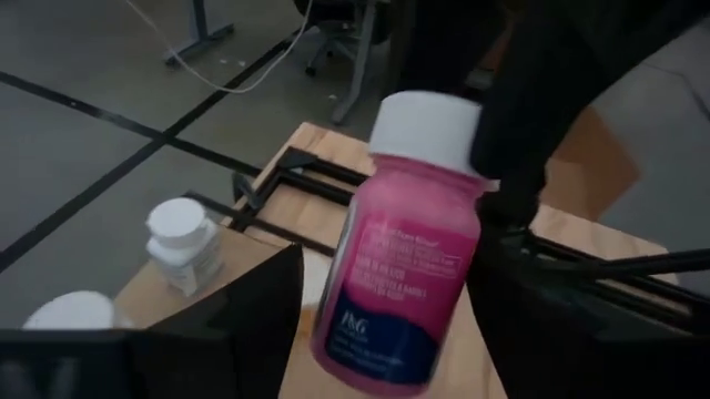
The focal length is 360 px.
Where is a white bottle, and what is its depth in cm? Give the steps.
Position in the image: (183, 243)
Edges: (159, 204), (209, 278)
Apparent size = sqrt((209 - 159)^2 + (278 - 204)^2) = 89 px
Physical size: about 7.1 cm
Distance from the camera = focal length * physical size / apparent size = 360 * 7.1 / 89 = 28.7 cm
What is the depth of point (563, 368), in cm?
6.5
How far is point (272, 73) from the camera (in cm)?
259.0
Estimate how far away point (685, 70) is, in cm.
394.6
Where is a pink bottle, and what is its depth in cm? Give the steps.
Position in the image: (413, 227)
Edges: (345, 224), (468, 262)
Apparent size = sqrt((468 - 345)^2 + (262 - 224)^2) = 129 px
Physical size: about 3.4 cm
Distance from the camera = focal length * physical size / apparent size = 360 * 3.4 / 129 = 9.5 cm
